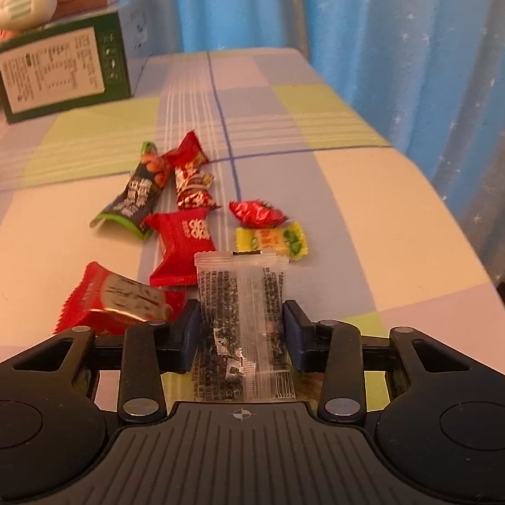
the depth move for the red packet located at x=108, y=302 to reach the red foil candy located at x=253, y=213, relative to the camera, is farther
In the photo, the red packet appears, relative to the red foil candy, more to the left.
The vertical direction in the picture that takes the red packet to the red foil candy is up.
